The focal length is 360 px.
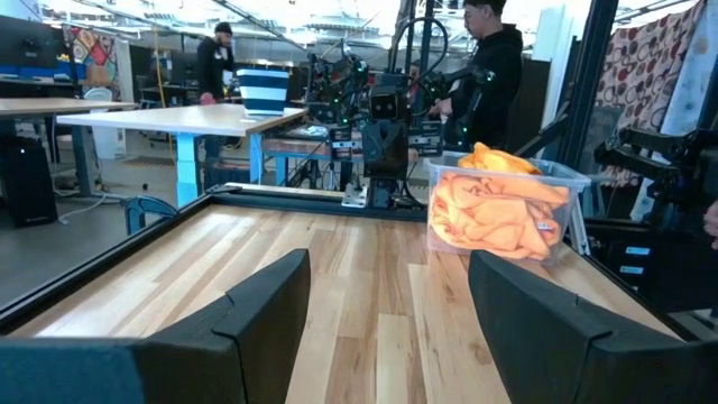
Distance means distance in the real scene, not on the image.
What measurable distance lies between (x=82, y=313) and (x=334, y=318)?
0.900ft

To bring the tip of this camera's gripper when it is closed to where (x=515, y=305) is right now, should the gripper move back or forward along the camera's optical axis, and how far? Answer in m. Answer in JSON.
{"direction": "back", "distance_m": 0.030}

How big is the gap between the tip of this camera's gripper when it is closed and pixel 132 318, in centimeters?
39.6

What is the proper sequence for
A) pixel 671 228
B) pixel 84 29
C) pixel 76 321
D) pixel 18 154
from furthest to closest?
pixel 84 29 → pixel 18 154 → pixel 671 228 → pixel 76 321

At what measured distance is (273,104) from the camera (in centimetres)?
230.9

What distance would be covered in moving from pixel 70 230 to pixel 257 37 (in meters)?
2.98

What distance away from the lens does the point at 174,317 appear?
1.308ft

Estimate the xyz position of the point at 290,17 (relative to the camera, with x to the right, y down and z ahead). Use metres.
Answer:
(-0.852, -2.242, 4.318)

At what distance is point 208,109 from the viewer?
2381mm

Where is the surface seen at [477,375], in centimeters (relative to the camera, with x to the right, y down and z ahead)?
(11.1, 16.3, 34.7)

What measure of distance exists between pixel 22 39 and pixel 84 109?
165.0cm

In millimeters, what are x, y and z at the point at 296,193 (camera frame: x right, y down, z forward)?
(-150, -27, 843)

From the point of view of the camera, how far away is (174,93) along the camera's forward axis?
456.9cm

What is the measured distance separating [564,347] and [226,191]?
82.5cm

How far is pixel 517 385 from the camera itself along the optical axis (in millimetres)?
80

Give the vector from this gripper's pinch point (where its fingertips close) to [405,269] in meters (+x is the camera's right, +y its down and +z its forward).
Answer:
(0.057, 0.079, 0.440)

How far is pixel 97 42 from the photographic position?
411.5 cm

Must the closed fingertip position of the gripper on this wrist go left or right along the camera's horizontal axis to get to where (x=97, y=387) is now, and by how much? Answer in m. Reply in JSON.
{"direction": "left", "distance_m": 0.036}

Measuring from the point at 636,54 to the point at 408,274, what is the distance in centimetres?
301.6

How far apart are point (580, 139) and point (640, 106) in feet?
8.06

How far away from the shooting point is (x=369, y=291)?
0.48 m

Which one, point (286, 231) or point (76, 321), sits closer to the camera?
point (76, 321)

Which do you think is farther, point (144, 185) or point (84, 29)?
point (84, 29)

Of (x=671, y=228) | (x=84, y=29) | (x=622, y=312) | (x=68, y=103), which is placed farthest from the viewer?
(x=84, y=29)

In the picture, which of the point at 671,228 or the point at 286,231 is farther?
the point at 671,228

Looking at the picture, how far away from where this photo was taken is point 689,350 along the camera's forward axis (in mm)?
43

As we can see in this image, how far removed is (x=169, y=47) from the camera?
4.49m
